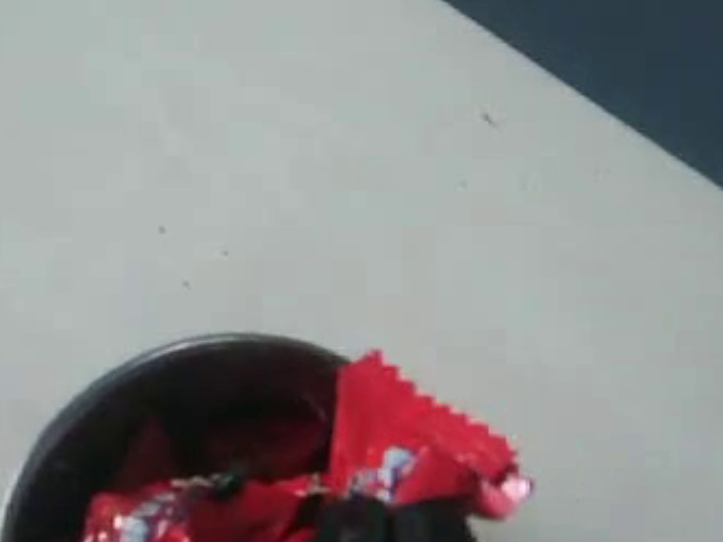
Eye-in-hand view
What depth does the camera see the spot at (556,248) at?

270 mm.

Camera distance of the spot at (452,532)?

104 mm.

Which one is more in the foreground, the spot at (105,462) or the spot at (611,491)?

The spot at (105,462).

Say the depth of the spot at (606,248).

272 mm.

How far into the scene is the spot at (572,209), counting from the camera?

276 mm.

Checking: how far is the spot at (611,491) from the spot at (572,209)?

75 mm.

